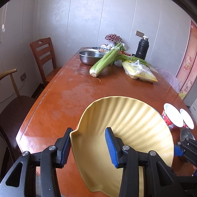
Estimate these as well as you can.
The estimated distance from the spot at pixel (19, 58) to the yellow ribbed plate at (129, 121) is one thousand one hundred eighty-five millimetres.
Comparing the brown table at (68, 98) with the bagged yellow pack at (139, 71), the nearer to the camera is the brown table.
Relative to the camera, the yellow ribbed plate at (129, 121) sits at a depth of one hundred forty-five millimetres.
